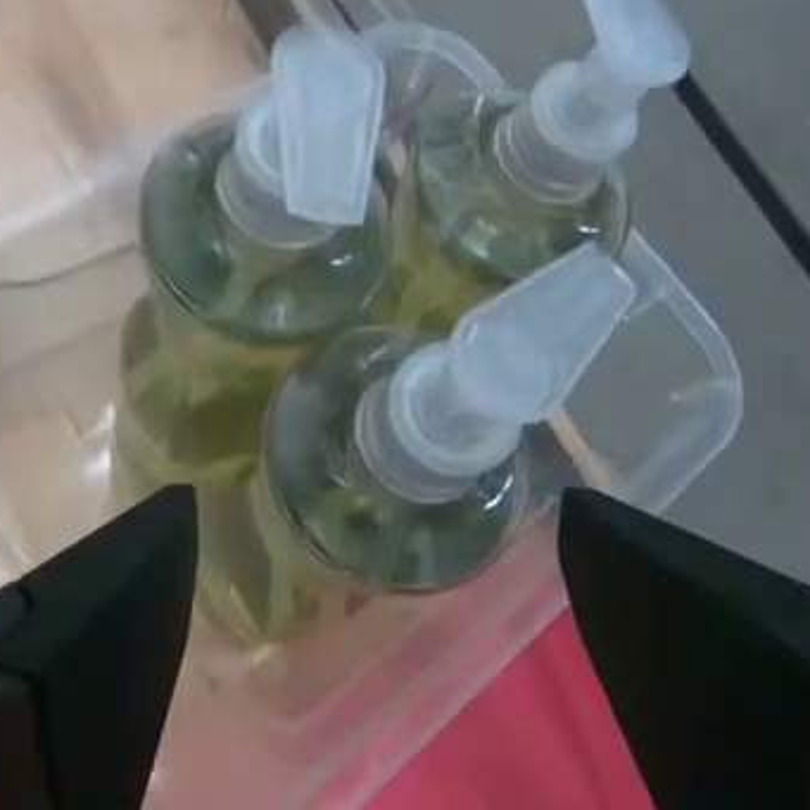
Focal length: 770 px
1. The bottle located at column 514, row 191, left or right of the fingertips, and how much? (Unit: cm) A rough figure will do.
4 cm right or so.
2. fingertips to the bottle located at column 514, row 191, forward component along the gripper's pointing direction only? (Unit: cm) A rough figure will do.
About 9 cm.
3. Would you say the end effector should go up or down, in its camera view, to point directly at the bottle located at column 514, row 191?
Camera frame says up.
